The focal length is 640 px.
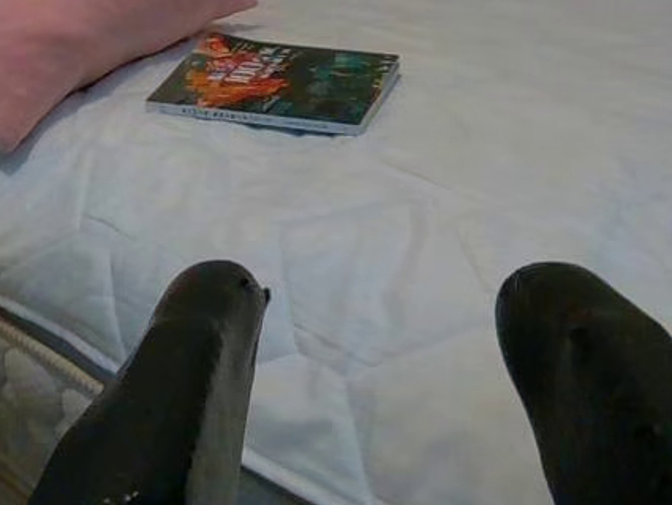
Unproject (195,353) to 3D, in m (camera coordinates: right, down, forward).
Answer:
(-0.016, 0.011, 0.072)

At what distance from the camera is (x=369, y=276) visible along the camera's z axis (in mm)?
381

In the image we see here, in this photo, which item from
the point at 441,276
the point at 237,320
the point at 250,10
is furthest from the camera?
the point at 250,10

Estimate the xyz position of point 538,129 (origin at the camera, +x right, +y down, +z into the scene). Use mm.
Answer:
(163, -99, 518)

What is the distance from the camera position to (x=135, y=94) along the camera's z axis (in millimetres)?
582

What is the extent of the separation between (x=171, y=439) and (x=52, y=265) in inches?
16.52

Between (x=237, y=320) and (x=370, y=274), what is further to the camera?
(x=370, y=274)

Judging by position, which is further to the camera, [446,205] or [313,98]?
[313,98]

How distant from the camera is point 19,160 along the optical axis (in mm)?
508

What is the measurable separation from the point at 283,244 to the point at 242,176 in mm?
87

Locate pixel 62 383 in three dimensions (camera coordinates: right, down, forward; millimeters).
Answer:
(-193, 93, 456)

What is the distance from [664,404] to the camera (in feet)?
0.217

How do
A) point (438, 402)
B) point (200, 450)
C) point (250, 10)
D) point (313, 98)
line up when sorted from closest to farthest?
point (200, 450)
point (438, 402)
point (313, 98)
point (250, 10)

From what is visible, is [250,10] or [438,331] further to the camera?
[250,10]

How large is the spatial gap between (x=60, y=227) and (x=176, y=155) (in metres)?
0.100

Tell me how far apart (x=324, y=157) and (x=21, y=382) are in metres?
0.284

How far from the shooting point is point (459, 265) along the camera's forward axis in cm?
38.0

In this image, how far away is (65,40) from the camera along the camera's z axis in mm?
531

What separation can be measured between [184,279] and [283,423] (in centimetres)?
26.2

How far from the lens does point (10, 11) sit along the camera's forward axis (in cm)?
51.2

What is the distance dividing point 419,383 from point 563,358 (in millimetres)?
252

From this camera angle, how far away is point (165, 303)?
0.089 m

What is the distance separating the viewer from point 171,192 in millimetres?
459
